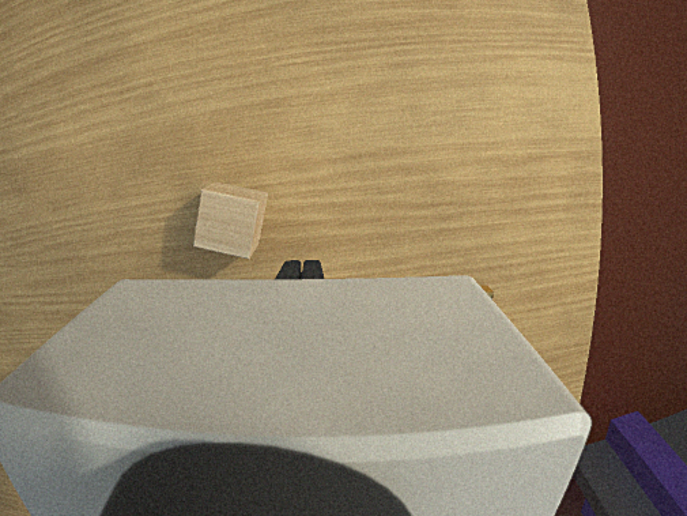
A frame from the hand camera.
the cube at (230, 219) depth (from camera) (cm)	19.5
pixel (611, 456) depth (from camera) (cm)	109.2
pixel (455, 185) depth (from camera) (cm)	22.1
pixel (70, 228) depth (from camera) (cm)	22.3
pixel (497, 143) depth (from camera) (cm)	21.5
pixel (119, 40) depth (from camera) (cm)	19.2
